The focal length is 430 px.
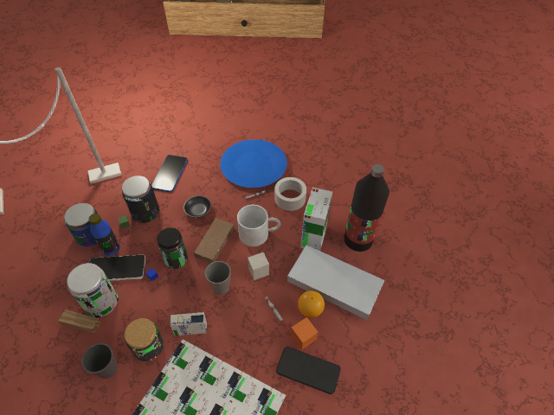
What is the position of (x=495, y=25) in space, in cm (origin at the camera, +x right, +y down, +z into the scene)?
(104.5, -87.1, 207.7)

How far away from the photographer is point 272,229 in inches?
51.21

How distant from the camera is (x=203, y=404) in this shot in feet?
3.35

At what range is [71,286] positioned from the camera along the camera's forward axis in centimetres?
105.2

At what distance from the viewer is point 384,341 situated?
3.671 ft

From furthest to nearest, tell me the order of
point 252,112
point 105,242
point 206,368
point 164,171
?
1. point 252,112
2. point 164,171
3. point 105,242
4. point 206,368

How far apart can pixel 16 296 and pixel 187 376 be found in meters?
0.54

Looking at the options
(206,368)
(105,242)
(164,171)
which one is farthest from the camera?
(164,171)

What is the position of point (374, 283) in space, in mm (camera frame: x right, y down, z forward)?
(265, 206, 1185)

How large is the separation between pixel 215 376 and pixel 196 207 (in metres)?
0.53

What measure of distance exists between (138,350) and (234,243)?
41.2 centimetres

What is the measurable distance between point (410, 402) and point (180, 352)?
1.877 ft

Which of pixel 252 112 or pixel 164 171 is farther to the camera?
pixel 252 112

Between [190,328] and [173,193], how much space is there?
49.3 cm

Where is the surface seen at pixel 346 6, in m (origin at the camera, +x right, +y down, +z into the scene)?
(0.349, -1.009, 2.178)

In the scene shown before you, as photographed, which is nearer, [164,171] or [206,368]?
[206,368]

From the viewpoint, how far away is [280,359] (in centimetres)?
108.1

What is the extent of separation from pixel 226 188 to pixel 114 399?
690 mm

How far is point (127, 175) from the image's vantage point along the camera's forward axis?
4.803 ft

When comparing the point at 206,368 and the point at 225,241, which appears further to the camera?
the point at 225,241

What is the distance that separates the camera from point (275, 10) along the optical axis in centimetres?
188.8

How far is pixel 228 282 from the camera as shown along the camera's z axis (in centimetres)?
115.4

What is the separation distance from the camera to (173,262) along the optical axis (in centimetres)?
121.1
